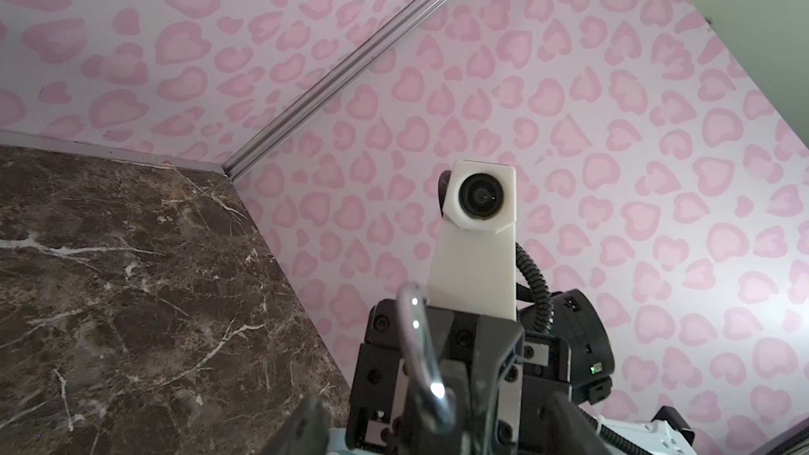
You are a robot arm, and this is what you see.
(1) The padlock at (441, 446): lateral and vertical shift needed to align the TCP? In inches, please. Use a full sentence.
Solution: Along its own axes, the gripper should go toward the padlock at (441, 446) by 0.1 inches right and 0.2 inches down.
